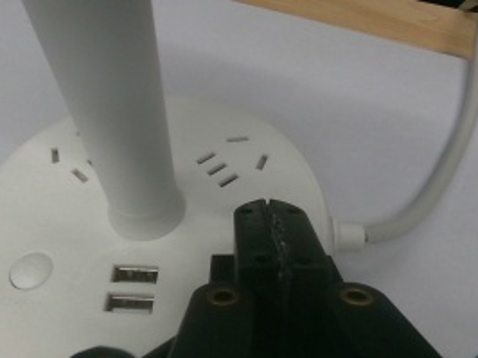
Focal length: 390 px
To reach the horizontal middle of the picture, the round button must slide right.
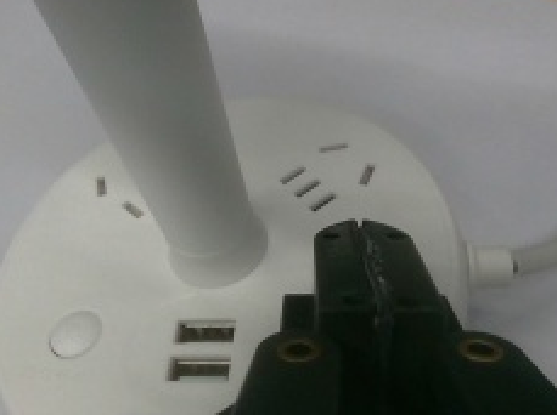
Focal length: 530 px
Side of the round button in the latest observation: left.
